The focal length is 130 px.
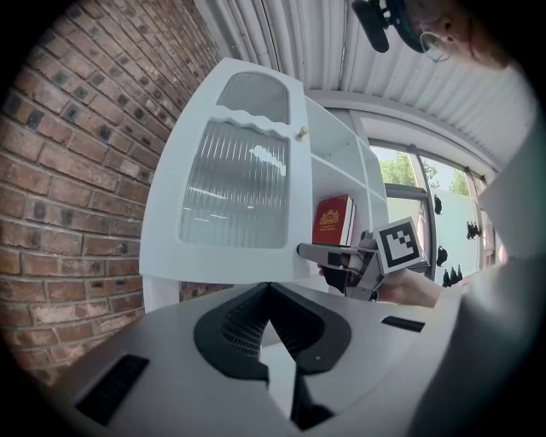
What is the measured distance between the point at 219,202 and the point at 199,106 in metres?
0.222

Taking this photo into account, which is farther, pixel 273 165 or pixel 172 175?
pixel 273 165

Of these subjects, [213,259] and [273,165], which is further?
[273,165]

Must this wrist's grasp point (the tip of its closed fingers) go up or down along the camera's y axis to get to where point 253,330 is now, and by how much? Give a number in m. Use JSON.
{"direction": "down", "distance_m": 0.033}

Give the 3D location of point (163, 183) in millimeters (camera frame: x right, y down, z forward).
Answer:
(-173, -55, 166)

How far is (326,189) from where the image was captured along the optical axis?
54.1 cm

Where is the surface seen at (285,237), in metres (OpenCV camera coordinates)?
(0.024, 0.036, 0.228)

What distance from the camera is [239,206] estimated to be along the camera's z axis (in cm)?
21.6

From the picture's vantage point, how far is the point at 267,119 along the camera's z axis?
9.97 inches

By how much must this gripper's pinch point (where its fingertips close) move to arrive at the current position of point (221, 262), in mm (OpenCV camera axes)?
(-85, 16, 74)

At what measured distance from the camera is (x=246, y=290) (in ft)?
0.290

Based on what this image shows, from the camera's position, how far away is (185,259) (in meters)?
0.166

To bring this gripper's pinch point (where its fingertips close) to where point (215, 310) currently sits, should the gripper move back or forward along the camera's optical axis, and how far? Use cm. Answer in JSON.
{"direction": "back", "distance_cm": 5.0}

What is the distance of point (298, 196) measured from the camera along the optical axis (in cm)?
24.7

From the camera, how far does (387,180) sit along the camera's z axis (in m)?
1.173

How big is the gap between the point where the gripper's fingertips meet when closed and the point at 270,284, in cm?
1.5

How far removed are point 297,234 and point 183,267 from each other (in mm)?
197

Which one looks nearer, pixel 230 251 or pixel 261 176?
pixel 230 251

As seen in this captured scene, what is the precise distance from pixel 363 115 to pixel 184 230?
177.6 cm

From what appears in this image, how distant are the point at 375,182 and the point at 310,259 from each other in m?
0.801

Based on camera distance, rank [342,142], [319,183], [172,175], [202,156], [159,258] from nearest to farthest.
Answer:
[159,258] < [172,175] < [202,156] < [319,183] < [342,142]

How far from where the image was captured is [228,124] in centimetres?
22.8

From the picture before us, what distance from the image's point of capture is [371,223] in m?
0.470

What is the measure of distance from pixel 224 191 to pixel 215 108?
0.191 m

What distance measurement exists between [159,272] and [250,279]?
0.471 feet

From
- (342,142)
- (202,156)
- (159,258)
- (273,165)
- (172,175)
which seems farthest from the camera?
(342,142)

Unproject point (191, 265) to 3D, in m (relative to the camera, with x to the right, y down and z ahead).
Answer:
(-0.120, 0.071, 0.168)
